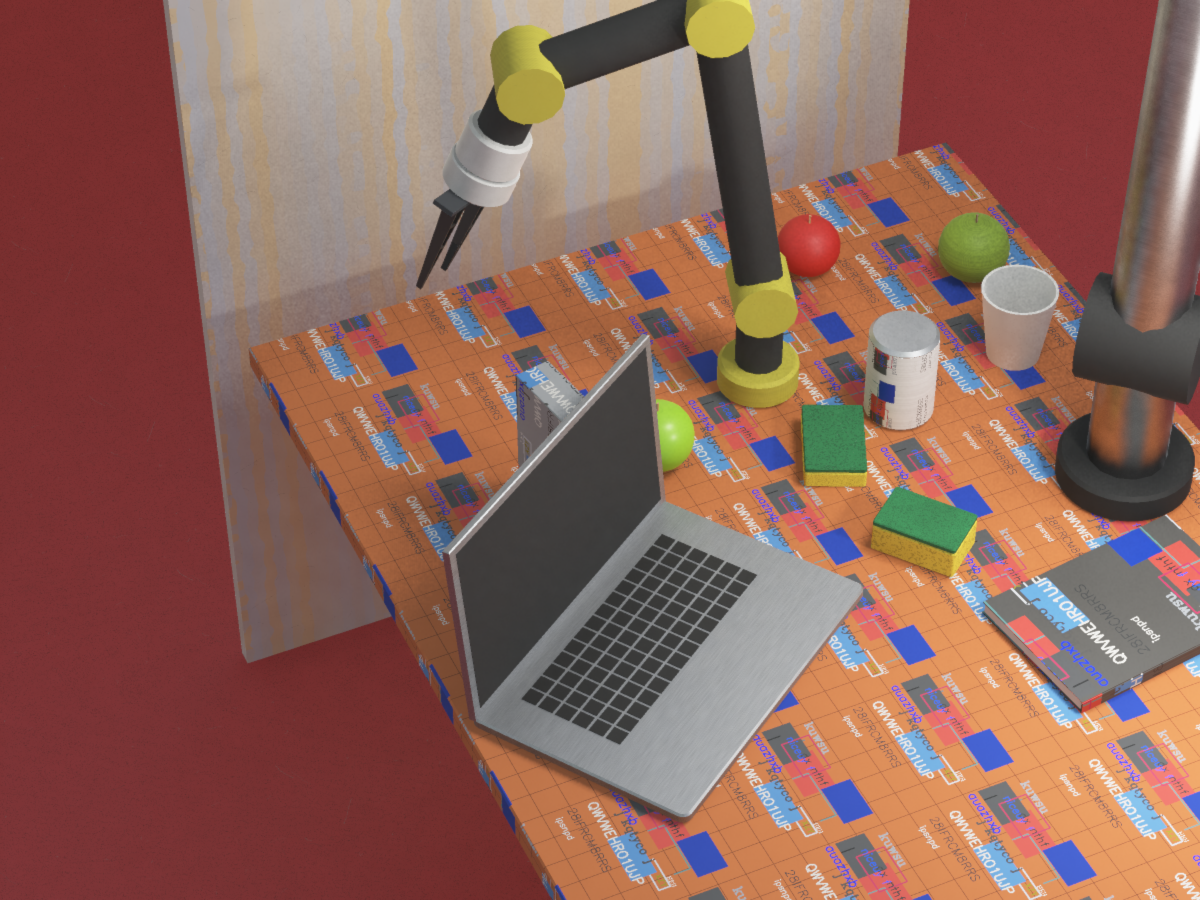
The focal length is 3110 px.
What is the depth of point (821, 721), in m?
2.98
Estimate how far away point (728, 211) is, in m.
3.15
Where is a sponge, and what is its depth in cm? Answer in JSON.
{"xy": [924, 531], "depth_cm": 311.5}
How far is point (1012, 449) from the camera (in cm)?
326.0
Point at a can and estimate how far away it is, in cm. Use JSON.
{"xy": [901, 370], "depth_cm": 321.9}
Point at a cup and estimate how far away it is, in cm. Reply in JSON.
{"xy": [1017, 314], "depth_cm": 328.0}
